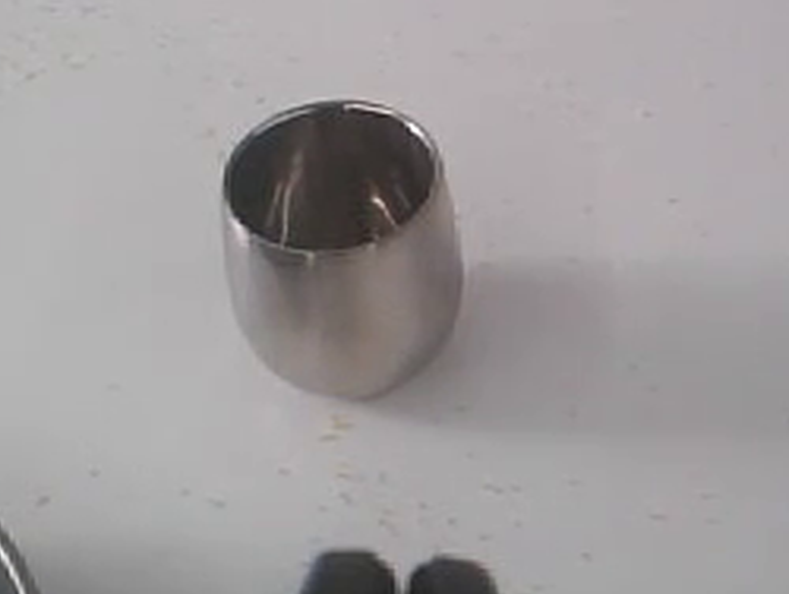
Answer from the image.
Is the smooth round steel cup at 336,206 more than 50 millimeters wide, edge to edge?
yes
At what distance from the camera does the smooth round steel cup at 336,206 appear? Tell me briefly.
In camera coordinates, the smooth round steel cup at 336,206 has a depth of 19.8 inches.
